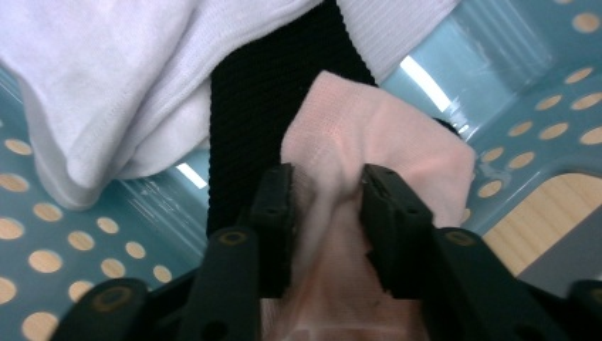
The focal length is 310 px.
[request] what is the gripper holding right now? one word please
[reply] sock
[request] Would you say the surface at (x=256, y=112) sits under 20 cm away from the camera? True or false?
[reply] True
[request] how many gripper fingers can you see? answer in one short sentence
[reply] there are two gripper fingers.
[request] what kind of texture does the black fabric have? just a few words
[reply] ribbed, knitted texture
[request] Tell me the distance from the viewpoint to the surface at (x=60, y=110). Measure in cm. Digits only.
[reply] 11.4
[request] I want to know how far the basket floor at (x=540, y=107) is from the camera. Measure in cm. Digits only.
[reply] 12.8
